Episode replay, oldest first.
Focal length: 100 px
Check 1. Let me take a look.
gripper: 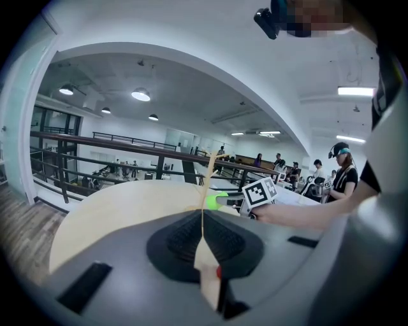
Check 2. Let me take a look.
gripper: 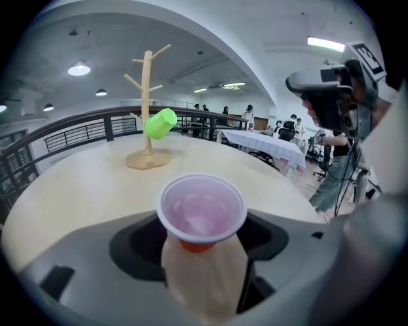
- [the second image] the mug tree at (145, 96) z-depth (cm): 22.4
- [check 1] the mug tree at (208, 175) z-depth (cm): 42.5
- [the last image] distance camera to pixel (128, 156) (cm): 29.4
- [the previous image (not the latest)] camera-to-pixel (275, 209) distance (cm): 22.4
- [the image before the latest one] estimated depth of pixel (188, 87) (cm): 322.6
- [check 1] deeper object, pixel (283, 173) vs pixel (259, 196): pixel (283, 173)
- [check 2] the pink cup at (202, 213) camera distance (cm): 10.6
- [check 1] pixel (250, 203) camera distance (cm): 24.1
